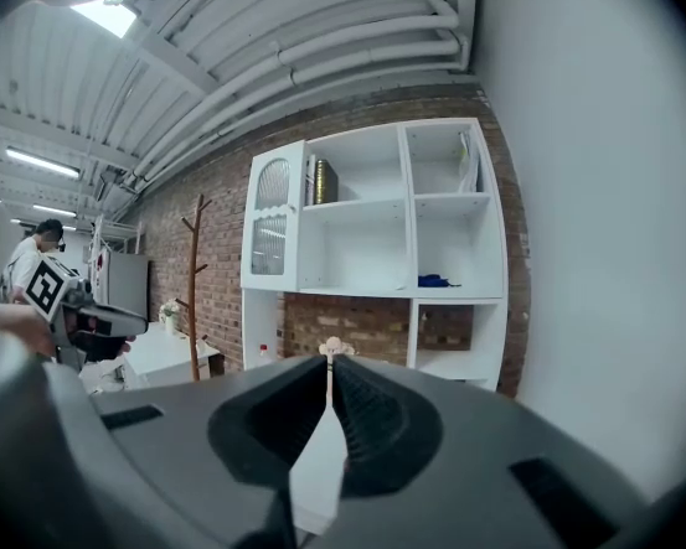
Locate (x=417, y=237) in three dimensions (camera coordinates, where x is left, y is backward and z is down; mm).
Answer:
(-325, -782, -159)

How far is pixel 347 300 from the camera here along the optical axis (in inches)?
37.13

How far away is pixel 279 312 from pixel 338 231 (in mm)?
590

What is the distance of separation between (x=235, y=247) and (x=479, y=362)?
1513 millimetres

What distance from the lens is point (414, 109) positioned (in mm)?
861

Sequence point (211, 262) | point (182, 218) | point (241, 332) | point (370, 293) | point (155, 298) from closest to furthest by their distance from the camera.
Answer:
point (370, 293) < point (182, 218) < point (241, 332) < point (211, 262) < point (155, 298)

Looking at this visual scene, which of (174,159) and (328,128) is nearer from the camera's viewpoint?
(328,128)

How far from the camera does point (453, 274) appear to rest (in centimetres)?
73.7

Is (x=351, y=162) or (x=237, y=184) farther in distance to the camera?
(x=237, y=184)

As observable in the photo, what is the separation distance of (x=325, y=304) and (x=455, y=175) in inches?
35.27

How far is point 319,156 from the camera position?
780 mm

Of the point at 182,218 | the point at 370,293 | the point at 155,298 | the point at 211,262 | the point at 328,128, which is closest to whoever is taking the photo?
the point at 370,293

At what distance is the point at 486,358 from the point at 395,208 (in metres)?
0.62

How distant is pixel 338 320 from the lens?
956 millimetres

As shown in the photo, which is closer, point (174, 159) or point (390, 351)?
point (390, 351)

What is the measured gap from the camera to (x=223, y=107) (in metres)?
1.02

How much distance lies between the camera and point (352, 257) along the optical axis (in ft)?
2.84

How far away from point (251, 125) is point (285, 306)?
153.7 centimetres

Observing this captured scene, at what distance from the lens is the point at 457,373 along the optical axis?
0.54 meters

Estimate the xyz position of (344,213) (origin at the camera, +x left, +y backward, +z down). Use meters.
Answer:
(-0.007, -0.728, -0.244)

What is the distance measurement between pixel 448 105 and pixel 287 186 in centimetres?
108.1

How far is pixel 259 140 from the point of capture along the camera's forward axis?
120.3 centimetres

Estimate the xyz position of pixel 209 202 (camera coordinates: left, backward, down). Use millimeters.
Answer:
(676, -774, -362)
